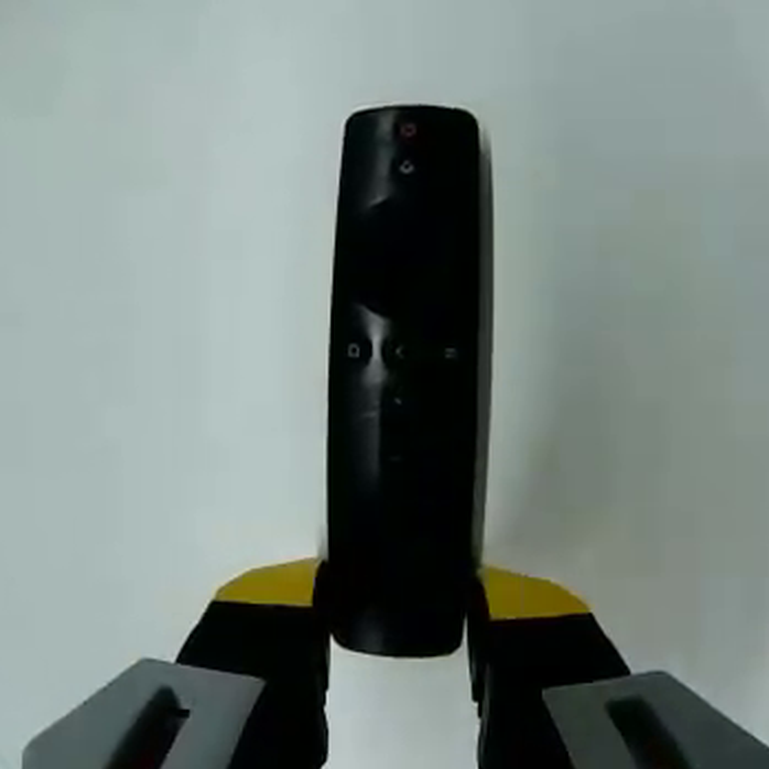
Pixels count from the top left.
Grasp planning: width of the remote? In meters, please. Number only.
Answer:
0.037
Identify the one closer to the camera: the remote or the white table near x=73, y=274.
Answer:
remote
